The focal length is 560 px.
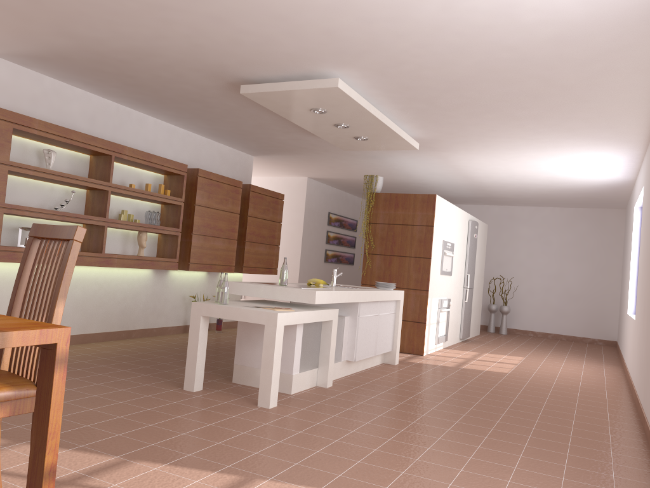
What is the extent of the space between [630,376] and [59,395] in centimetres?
603

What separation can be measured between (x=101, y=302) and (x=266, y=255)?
8.74ft

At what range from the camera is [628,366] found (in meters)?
6.61

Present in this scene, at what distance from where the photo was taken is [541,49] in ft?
11.9

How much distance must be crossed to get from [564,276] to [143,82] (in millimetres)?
8545

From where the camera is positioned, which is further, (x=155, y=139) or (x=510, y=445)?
(x=155, y=139)

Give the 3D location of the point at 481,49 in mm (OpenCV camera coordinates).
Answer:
(1028, -1279, 3699)

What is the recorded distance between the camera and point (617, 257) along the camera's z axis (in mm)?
10254

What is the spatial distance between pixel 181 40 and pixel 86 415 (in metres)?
2.58

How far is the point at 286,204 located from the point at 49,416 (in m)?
8.32

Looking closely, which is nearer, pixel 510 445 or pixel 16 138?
pixel 510 445

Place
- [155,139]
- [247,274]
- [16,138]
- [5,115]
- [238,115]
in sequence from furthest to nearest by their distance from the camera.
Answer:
[247,274] → [155,139] → [238,115] → [16,138] → [5,115]

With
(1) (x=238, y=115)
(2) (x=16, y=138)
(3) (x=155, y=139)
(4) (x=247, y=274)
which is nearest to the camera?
(2) (x=16, y=138)

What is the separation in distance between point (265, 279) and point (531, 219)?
5.28 metres

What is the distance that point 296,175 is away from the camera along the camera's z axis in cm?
968

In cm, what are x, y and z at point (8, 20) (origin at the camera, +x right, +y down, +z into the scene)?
(-220, -155, 391)

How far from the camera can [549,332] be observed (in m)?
10.7

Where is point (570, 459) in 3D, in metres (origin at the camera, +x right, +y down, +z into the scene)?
(1.43, 1.25, 3.27)

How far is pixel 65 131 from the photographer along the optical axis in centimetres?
492

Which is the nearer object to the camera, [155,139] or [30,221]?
[30,221]

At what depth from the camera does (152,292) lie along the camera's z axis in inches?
257

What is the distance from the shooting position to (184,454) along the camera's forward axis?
2801 mm

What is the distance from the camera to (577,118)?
16.5ft
